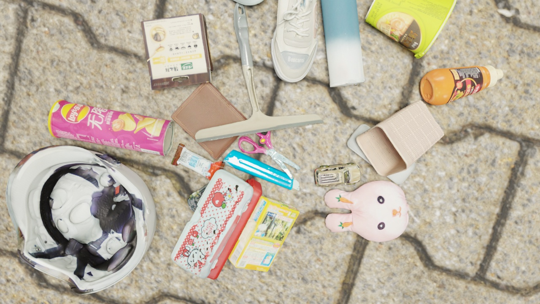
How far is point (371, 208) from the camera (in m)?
0.720
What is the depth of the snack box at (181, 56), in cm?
71.2
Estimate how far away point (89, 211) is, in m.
0.628
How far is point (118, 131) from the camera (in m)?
0.685
